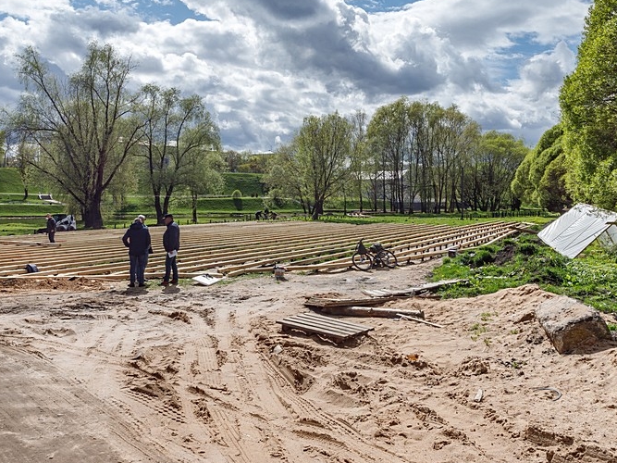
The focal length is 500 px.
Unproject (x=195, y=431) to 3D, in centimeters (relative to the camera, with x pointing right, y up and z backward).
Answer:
(-116, -203, -519)

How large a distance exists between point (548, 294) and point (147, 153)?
1566 inches

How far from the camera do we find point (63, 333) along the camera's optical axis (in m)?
8.67

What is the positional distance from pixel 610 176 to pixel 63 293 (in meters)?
14.4

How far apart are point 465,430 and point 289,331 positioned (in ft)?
13.8

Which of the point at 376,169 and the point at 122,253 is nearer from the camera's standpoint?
the point at 122,253

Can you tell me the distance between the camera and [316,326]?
892cm

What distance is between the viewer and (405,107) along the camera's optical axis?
55.9m

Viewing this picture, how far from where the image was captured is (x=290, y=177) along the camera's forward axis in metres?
52.0

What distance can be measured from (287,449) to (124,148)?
36.7 m

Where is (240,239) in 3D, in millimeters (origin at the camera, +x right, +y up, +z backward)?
(-3500, -366, -25472)

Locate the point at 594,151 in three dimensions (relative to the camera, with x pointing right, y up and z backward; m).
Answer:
(8.50, 2.40, -14.69)

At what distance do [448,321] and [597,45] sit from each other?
962cm

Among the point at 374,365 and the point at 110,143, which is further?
the point at 110,143

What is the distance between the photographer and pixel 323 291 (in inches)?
512

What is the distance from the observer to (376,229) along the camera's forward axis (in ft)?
112

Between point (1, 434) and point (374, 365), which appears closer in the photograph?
point (1, 434)

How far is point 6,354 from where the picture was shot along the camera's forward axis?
24.1 feet

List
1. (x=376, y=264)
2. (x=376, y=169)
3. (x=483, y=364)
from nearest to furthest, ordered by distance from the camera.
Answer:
(x=483, y=364), (x=376, y=264), (x=376, y=169)

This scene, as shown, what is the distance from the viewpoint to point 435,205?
65674 millimetres

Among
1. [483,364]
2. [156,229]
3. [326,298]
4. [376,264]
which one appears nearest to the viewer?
[483,364]

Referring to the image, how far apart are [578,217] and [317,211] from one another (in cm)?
3132

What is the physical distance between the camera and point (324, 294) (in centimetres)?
1175
